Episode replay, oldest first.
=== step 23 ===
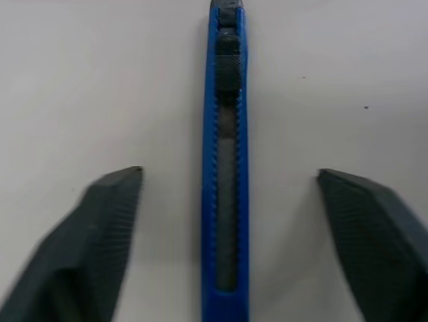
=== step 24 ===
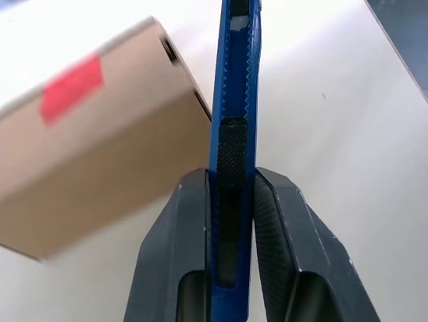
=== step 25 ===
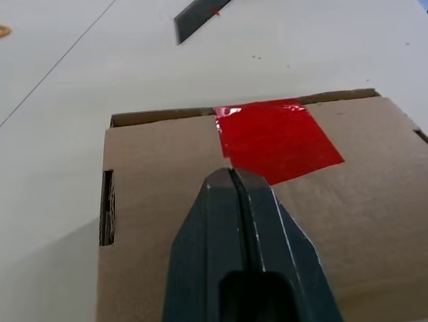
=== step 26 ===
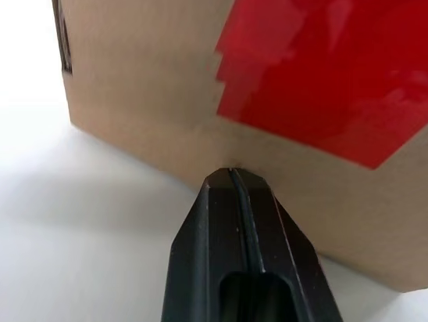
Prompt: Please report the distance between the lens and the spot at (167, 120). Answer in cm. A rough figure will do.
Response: 9

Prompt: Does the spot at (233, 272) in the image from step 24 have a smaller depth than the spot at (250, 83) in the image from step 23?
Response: yes

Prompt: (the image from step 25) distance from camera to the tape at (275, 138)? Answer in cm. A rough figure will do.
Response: 13

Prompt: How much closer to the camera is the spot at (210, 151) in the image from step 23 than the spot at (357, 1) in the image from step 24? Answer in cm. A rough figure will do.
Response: 18

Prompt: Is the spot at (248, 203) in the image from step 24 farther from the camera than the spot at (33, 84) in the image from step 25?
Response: no

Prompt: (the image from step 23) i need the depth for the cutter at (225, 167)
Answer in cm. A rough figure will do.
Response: 10

